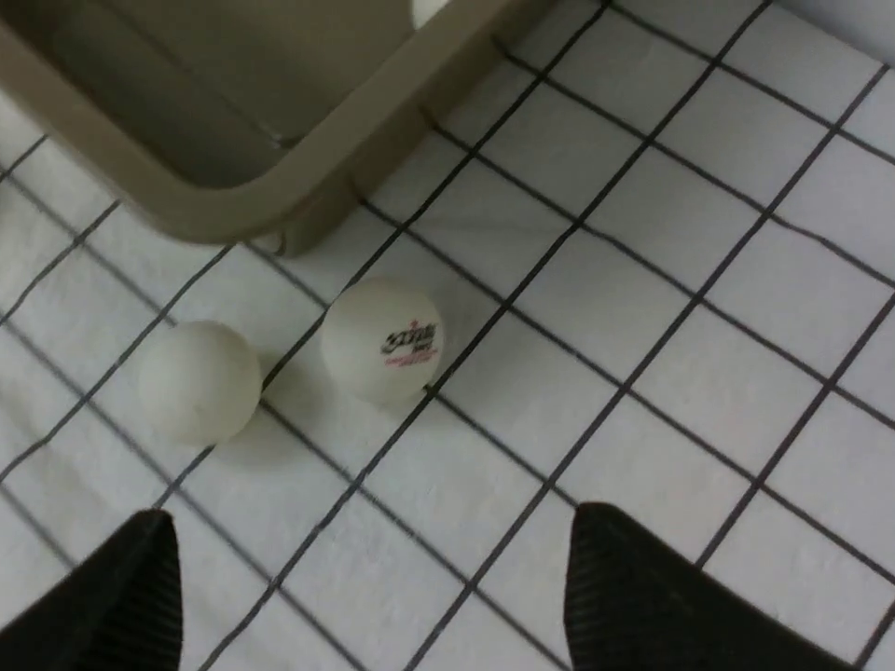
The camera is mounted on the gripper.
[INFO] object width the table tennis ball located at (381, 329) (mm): 38
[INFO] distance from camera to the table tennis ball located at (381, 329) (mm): 256
